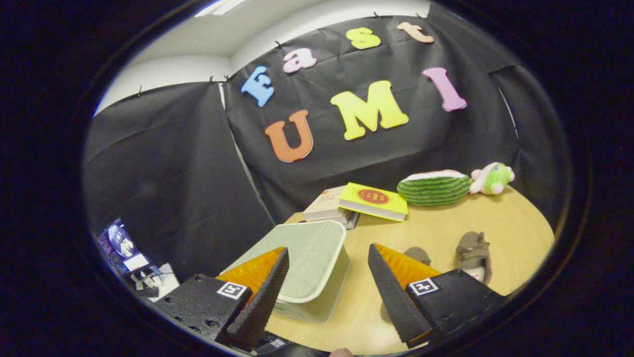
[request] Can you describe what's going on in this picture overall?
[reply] A two-fingered gripper with orange inner pads reaches over a light wooden table seen through a fisheye lens. On the table are a pale green bin, some books, plush toys and a pair of brown shoes. Behind it, a black curtain carries large colorful letters.
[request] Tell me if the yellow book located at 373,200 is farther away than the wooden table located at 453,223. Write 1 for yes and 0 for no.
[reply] 1
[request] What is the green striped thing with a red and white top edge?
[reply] A watermelon-slice plush
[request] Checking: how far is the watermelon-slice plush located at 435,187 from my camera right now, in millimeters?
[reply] 475
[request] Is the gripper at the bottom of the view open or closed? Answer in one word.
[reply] Open
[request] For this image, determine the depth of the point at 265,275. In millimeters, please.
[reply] 90
